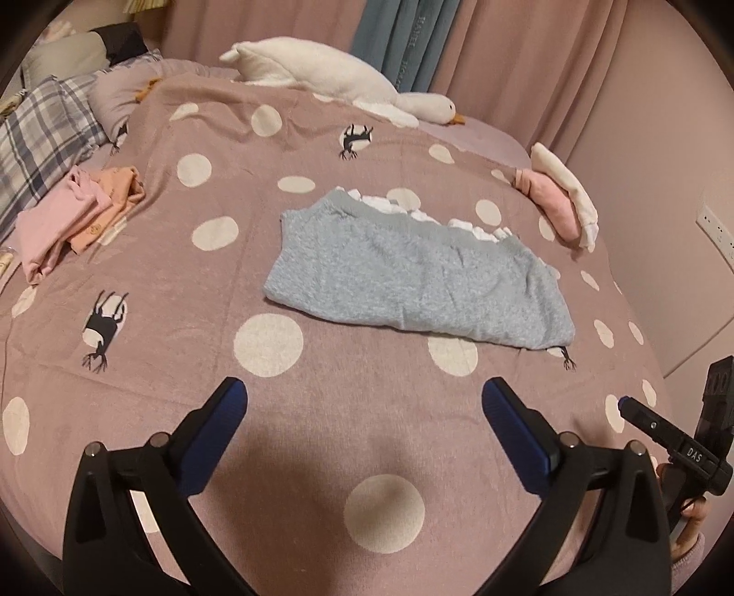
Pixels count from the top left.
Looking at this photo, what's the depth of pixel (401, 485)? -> 19.6 centimeters
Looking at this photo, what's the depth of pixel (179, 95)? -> 36.8 centimeters
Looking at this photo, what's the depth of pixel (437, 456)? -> 21.9 centimeters
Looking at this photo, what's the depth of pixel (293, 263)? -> 29.9 centimeters
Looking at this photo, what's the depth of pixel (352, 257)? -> 34.8 centimeters
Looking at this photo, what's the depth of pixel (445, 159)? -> 57.0 centimeters
